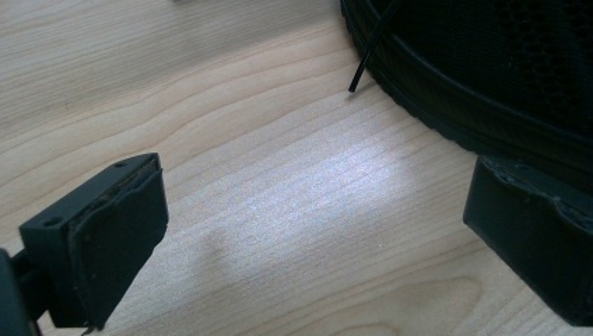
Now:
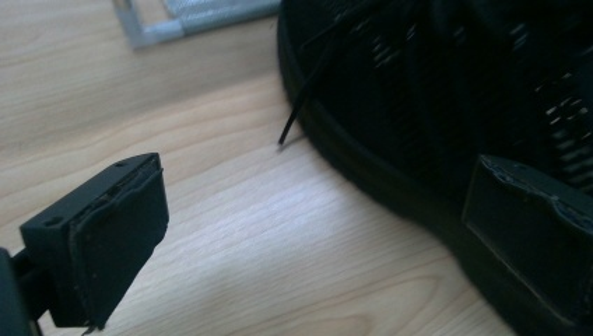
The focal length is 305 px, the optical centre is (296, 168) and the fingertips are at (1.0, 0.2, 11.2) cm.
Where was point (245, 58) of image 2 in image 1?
[298, 3]
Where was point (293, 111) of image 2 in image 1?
[366, 53]
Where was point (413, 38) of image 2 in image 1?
out of view
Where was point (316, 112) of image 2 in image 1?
[395, 49]
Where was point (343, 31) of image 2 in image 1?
out of view
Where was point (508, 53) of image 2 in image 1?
out of view
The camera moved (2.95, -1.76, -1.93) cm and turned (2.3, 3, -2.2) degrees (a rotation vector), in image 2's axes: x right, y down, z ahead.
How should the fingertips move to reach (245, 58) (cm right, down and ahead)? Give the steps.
Match in image 1: (298, 3)
Lens distortion: small
Corrected for the turn = (298, 3) rotated by (-2.3, -3, 2.2) degrees = (288, 18)
Disparity in x = 288 - 245 = 43 px
Pixels from centre = 288 - 296 = -8 px
Depth = (focal length * move right - pixels from centre * move ahead) / disparity = (305 * 2.95 - (-8) * (-1.93)) / 43 = (899.75 - 15.44) / 43 = 884.31 / 43 = 20.6 cm
Right of the camera = (x - centre x) * depth / focal length = (245 - 296) * 20.6 / 305 = -3.4 cm
Down from the camera = (y - centre y) * depth / focal length = (58 - 168) * 20.6 / 305 = -7.4 cm
From the fingertips = (right, down, depth) - fingertips = (-3.4, -7.4, 20.6) - (1.0, 0.2, 11.2) = (-4.4, -7.6, 9.4) cm
Between the fingers? no
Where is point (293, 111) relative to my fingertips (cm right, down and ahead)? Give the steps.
Match in image 1: (366, 53)
Lens distortion: small
Corrected for the turn = (366, 53) rotated by (-2.3, -3, 2.2) degrees = (353, 70)
Disparity in x = 353 - 293 = 60 px
Pixels from centre = 353 - 296 = 57 px
Depth = (focal length * move right - pixels from centre * move ahead) / disparity = (305 * 2.95 - 57 * (-1.93)) / 60 = (899.75 - (-110.01)) / 60 = 1009.76 / 60 = 16.8 cm
Right of the camera = (x - centre x) * depth / focal length = (293 - 296) * 16.8 / 305 = -0.2 cm
Down from the camera = (y - centre y) * depth / focal length = (111 - 168) * 16.8 / 305 = -3.1 cm
From the fingertips = (right, down, depth) - fingertips = (-0.2, -3.1, 16.8) - (1.0, 0.2, 11.2) = (-1.2, -3.3, 5.6) cm
Between the fingers? no
